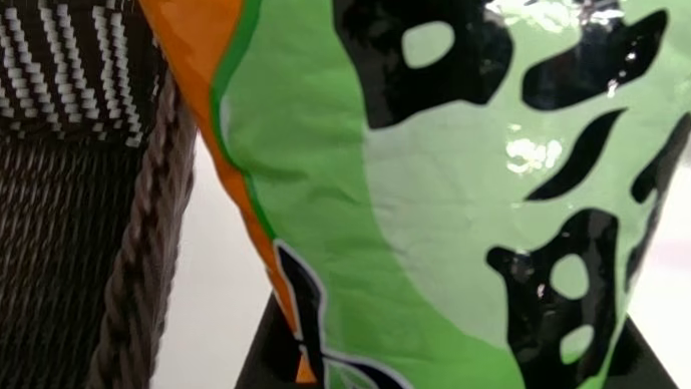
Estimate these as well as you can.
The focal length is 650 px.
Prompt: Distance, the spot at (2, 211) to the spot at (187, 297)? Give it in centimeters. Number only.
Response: 10.8

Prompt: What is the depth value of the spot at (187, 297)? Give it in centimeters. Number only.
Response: 31.6

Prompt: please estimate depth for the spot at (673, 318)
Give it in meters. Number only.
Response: 0.312

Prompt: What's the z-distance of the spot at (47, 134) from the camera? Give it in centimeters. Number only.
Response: 36.3

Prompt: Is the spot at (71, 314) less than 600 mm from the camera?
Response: Yes

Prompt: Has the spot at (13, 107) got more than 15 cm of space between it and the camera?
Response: Yes

